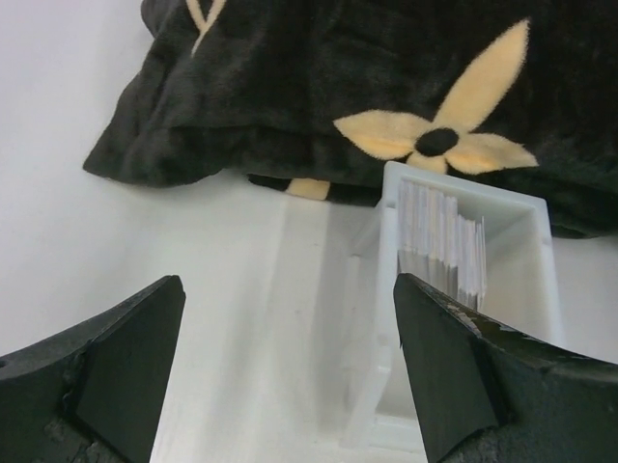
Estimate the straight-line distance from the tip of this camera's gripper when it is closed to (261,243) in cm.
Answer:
17.8

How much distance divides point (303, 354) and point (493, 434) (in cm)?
22.5

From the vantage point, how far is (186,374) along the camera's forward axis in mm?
272

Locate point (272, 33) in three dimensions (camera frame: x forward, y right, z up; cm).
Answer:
(24.5, -2.2, 11.7)

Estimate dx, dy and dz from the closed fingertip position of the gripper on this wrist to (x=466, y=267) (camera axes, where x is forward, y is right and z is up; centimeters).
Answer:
(11.6, 10.6, -0.4)

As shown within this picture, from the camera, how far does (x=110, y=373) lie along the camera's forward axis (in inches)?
3.44

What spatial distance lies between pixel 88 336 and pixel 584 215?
14.09 inches

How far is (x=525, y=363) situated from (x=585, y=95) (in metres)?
0.26

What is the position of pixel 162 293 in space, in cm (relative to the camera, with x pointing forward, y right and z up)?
(12.3, -4.4, -1.9)

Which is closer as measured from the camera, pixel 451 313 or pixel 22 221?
pixel 451 313

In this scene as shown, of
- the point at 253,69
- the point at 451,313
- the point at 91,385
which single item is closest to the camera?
the point at 91,385

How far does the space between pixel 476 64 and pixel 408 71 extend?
0.04m

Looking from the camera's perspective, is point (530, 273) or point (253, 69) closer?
point (253, 69)

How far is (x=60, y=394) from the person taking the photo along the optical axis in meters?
0.07

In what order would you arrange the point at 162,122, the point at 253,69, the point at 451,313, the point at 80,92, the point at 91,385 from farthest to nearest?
1. the point at 80,92
2. the point at 162,122
3. the point at 253,69
4. the point at 451,313
5. the point at 91,385

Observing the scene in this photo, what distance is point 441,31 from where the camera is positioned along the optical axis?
24.7cm

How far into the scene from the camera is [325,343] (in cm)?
30.2

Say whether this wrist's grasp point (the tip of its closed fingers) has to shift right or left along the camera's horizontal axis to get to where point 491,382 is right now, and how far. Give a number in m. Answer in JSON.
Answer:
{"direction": "right", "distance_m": 0.041}

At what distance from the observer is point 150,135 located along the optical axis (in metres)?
0.29

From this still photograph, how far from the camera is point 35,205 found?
0.976 feet

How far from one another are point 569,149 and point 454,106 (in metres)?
0.09

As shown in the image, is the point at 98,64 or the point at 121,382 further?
the point at 98,64

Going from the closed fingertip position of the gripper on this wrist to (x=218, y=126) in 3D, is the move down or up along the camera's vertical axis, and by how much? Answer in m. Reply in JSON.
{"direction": "up", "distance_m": 0.088}

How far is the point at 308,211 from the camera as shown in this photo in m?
0.34

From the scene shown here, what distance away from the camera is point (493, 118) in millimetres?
277

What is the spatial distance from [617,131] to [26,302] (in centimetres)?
40.6

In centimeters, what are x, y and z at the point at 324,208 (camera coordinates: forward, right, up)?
(34.9, 1.3, 1.9)
